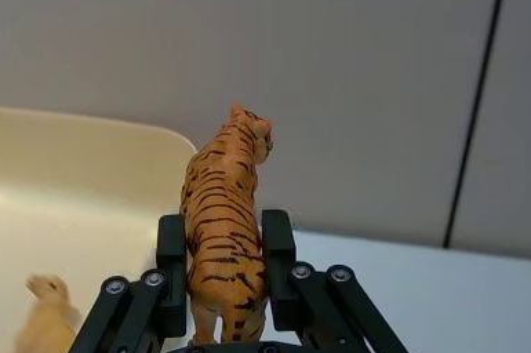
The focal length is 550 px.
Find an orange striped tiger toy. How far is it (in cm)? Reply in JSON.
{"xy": [224, 206], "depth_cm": 16.6}
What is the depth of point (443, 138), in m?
0.34
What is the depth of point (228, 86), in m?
0.37
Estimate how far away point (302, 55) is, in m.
0.34
